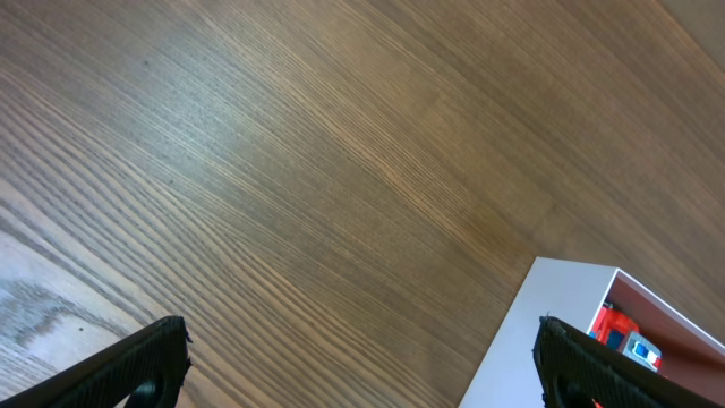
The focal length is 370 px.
<question>Can you tell if the surface at x=431, y=42 is more than 200 millimetres away from the camera? True or false?</question>
<answer>True.</answer>
<question>In this picture, how far from the camera is the surface at x=245, y=289, in millimeters? No need to be exact. Reply in plain English.</question>
<answer>Looks like 302 millimetres.</answer>
<question>Need to know if the surface at x=537, y=201 is further from the camera than the surface at x=219, y=218. True or false?</question>
<answer>True.</answer>
<question>How far are the surface at x=245, y=289 and the surface at x=231, y=117 from each other, in millimeters? No need to be exact. Reply in plain English.</question>
<answer>My estimate is 143 millimetres.</answer>
<question>camera to the surface at x=390, y=183 distance pls
Answer in millimeters. No need to be exact. Reply in plain English.</question>
<answer>I'd estimate 336 millimetres.</answer>
<question>Tell me how far into the scene the surface at x=231, y=117 sits, measured from the camera. Answer in millimeters. No need to be exact. Reply in plain English.</question>
<answer>Around 307 millimetres.</answer>
